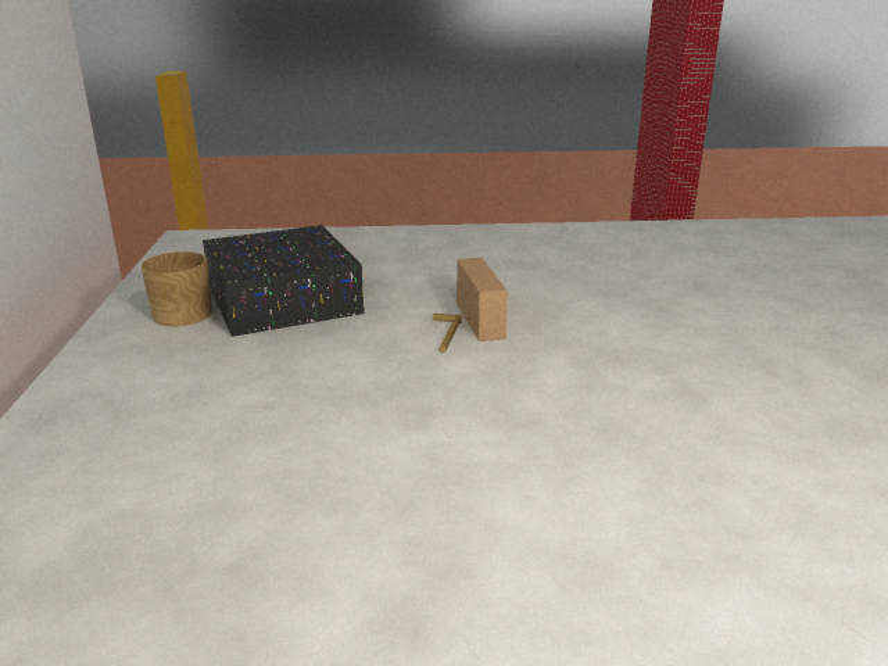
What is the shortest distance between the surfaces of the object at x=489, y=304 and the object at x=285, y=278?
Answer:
11.5 cm
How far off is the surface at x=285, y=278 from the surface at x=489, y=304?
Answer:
23.0 cm
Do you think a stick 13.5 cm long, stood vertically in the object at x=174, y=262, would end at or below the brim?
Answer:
no
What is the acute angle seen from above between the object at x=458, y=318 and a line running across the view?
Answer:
77 deg
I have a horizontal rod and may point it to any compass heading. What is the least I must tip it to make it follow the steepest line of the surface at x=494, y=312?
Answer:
90 deg
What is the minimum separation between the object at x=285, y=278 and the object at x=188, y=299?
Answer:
0.6 cm
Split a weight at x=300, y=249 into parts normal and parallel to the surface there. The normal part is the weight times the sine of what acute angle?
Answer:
90 deg
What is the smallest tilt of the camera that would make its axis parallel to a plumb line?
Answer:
65 deg
